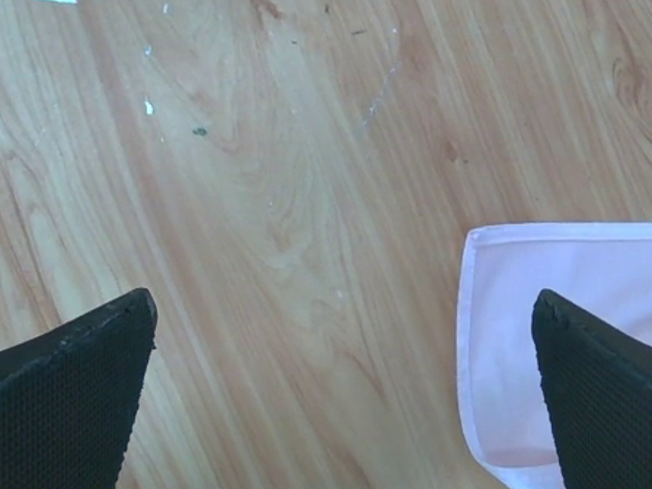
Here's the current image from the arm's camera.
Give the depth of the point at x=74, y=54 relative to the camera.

Roughly 286 mm from the viewpoint.

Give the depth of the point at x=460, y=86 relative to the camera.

Roughly 295 mm from the viewpoint.

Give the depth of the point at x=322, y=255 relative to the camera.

Roughly 290 mm from the viewpoint.

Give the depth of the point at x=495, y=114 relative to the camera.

Roughly 296 mm from the viewpoint.

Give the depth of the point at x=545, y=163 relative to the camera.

Roughly 297 mm from the viewpoint.

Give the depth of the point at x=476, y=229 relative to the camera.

Roughly 286 mm from the viewpoint.

